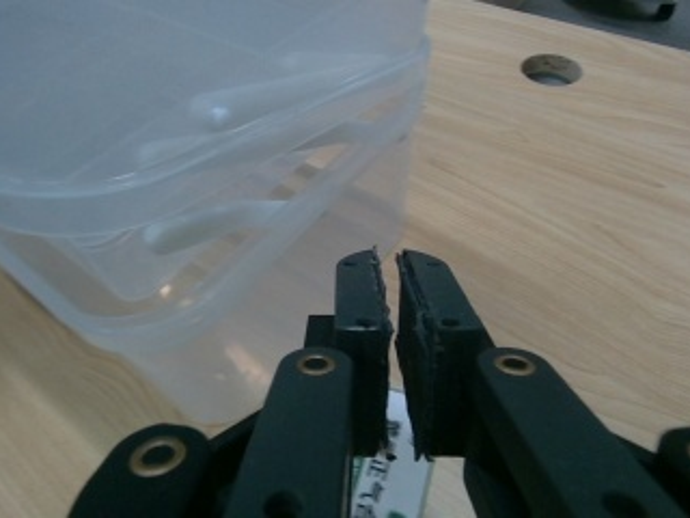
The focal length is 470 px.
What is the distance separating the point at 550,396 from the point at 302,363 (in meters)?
0.04

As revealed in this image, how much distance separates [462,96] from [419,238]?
15.7 cm

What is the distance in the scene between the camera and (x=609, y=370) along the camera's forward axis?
0.23m

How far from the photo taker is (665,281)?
0.26 meters

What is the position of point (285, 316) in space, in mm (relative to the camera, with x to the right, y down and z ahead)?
(-33, 32, 261)

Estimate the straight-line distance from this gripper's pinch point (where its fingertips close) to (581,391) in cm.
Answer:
16.2

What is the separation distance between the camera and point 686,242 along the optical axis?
10.77 inches

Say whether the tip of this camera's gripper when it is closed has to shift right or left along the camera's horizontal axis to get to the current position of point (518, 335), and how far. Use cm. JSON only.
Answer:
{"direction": "right", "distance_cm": 8.1}

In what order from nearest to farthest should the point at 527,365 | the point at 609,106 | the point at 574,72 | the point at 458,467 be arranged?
the point at 527,365
the point at 458,467
the point at 609,106
the point at 574,72

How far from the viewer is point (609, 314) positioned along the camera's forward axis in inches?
9.77

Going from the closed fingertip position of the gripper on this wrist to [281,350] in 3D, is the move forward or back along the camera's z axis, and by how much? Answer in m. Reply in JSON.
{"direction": "forward", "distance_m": 0.135}

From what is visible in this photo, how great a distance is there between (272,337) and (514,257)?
0.482ft

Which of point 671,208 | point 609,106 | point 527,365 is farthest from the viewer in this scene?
point 609,106

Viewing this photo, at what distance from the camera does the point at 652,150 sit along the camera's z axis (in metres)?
0.33

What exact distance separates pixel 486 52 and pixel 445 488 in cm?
36.6

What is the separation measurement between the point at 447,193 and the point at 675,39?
1633mm

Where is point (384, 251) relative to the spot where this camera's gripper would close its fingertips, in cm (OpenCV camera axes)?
(1.4, -1.3, 17.1)

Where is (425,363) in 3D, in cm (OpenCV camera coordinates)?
(1.4, 1.8, 8.2)

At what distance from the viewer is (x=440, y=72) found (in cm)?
40.2

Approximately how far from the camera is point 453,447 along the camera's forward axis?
0.08 m

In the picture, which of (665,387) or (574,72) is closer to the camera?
(665,387)

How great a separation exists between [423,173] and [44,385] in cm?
25.9

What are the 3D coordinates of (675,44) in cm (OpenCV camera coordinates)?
(103.3, -67.0, 144.4)

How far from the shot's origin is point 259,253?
0.17 metres

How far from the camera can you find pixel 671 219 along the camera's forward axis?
28.6 cm

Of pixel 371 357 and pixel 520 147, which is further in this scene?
pixel 520 147
